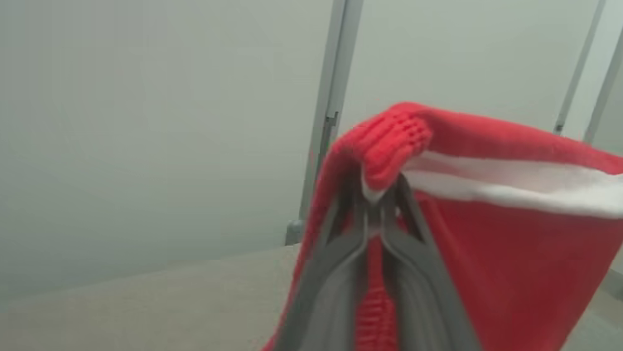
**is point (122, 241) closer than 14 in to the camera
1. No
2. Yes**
1

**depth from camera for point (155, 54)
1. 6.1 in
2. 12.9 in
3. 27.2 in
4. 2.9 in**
3

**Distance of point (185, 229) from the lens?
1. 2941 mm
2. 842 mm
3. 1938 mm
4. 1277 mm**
2

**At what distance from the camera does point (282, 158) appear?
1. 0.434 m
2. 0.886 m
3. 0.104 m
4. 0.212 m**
2

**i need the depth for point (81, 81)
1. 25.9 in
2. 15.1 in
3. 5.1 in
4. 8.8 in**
1

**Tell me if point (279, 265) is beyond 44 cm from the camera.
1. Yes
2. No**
1

